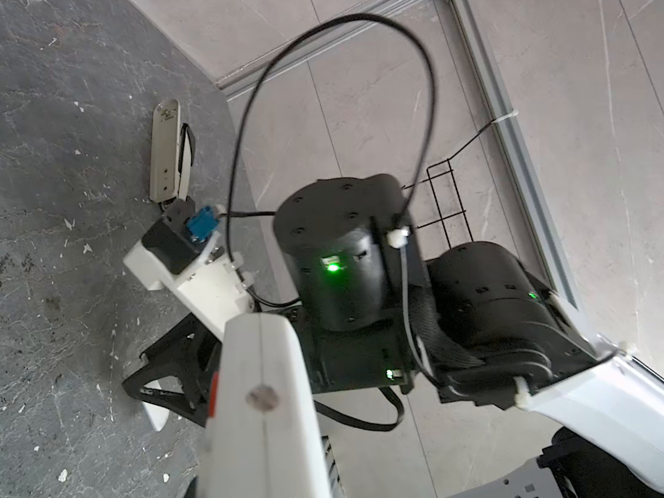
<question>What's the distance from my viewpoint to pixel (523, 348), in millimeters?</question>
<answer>231 mm.</answer>
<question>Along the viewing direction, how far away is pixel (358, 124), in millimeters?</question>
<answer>858 mm.</answer>
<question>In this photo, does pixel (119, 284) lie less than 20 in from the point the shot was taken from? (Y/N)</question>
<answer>Y.</answer>
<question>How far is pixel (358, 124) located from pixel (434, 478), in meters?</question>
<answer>0.657 m.</answer>
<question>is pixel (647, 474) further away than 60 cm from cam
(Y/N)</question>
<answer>N.</answer>
